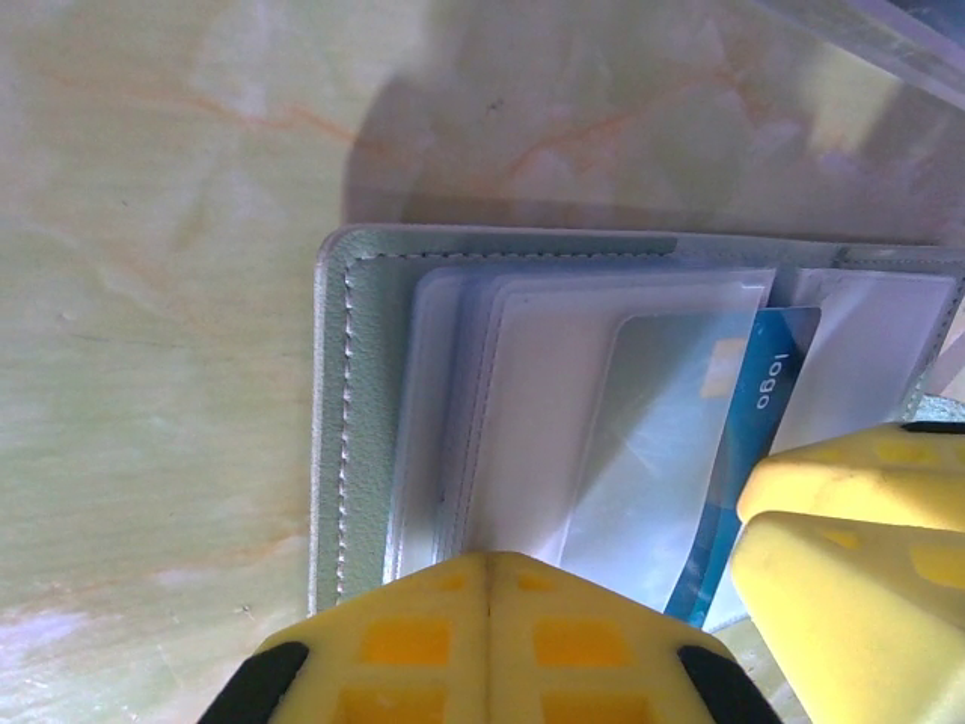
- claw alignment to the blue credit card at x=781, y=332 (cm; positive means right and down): (5.5, -2.2)
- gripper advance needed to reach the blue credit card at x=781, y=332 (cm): 3.3
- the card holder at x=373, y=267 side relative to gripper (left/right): left
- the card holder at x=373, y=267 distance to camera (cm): 7.4
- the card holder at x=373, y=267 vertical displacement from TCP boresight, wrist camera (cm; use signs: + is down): -4.7
